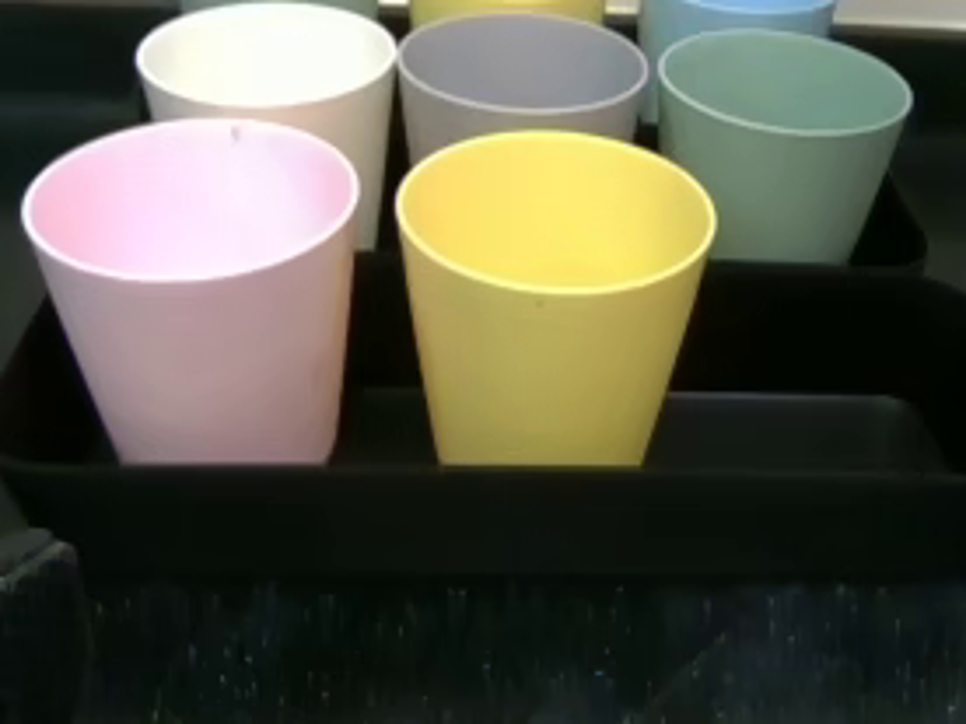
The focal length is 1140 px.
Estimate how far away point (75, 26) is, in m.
0.466
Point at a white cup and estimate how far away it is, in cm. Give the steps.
Location: (264, 61)
Edges: (182, 18), (386, 146)
Span in the image = sqrt((386 - 182)^2 + (146 - 18)^2) = 241 px
True span ≈ 7.7 cm
Distance = focal length * true span / span in the image = 1140 * 7.7 / 241 = 36.4 cm
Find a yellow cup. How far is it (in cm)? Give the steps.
Location: (554, 218)
Edges: (554, 134), (554, 463)
Span in the image = 463 - 134 = 329 px
True span ≈ 8.3 cm
Distance = focal length * true span / span in the image = 1140 * 8.3 / 329 = 28.8 cm
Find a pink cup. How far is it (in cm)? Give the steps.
Location: (187, 218)
Edges: (190, 120), (190, 459)
Span in the image = 459 - 120 = 339 px
True span ≈ 8.4 cm
Distance = focal length * true span / span in the image = 1140 * 8.4 / 339 = 28.2 cm
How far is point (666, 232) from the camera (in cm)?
28.1
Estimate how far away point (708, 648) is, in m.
0.274
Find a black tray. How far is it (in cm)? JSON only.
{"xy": [855, 445], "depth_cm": 33.4}
